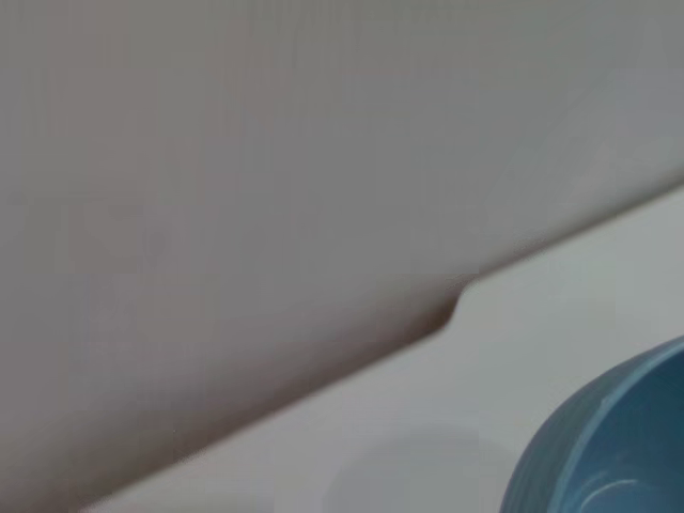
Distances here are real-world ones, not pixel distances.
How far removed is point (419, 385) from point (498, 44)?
0.198 metres

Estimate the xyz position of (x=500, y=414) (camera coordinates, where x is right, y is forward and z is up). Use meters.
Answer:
(0.098, 0.385, -0.091)

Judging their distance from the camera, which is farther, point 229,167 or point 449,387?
point 449,387

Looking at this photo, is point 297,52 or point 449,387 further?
point 449,387

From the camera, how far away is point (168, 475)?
0.333 metres

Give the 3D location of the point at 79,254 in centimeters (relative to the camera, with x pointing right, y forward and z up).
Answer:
(-10.3, 26.5, 0.2)

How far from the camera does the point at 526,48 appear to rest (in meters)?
0.347

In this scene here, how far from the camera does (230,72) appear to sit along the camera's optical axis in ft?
0.817

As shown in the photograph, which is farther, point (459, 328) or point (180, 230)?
point (459, 328)

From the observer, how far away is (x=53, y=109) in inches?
8.63

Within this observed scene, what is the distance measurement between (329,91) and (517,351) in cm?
22.7

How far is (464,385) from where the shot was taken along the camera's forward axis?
398mm

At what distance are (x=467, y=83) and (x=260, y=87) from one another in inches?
5.01

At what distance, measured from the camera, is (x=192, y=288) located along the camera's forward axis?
317mm

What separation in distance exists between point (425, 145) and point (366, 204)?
0.045 meters

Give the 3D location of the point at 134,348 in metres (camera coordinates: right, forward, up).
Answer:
(-0.099, 0.322, -0.044)

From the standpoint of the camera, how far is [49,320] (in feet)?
0.913

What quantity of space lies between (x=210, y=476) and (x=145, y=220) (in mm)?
143

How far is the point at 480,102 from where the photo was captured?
0.355 m

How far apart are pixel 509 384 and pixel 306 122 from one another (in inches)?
8.48

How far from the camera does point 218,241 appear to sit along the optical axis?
1.003 feet
